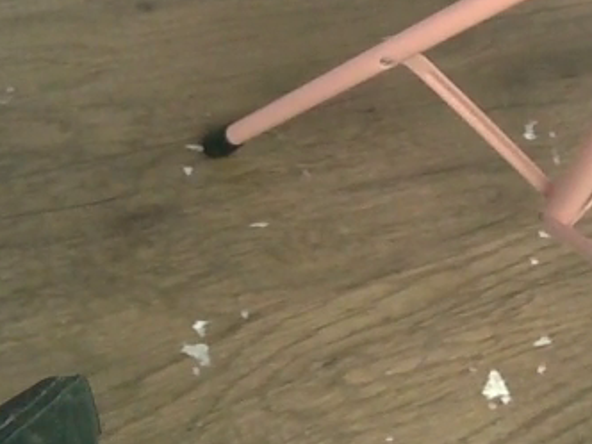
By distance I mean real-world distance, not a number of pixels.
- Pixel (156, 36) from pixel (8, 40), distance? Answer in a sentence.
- The 3D distance between pixel (156, 36) and pixel (8, 40) comes to 10.1 cm.
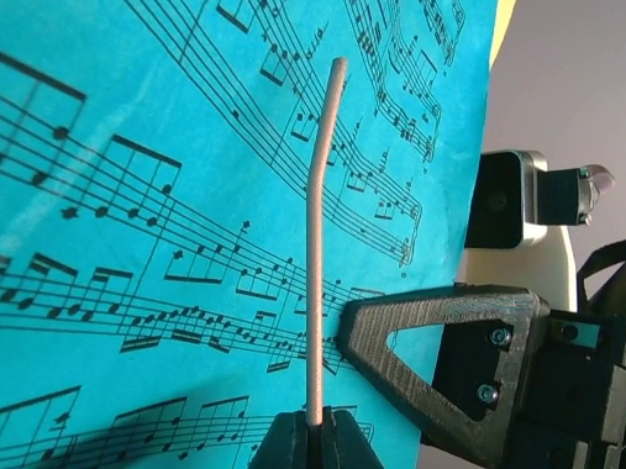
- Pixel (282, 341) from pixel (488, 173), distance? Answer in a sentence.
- The 3D distance between pixel (282, 341) and pixel (488, 173) comes to 13.2 cm.
